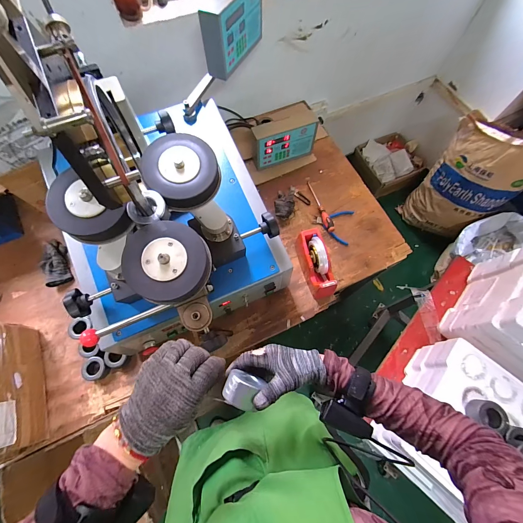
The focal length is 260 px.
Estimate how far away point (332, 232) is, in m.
0.911
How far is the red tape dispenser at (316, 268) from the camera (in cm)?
82.1
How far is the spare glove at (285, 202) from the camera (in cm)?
92.4
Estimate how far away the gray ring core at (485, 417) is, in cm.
54.9
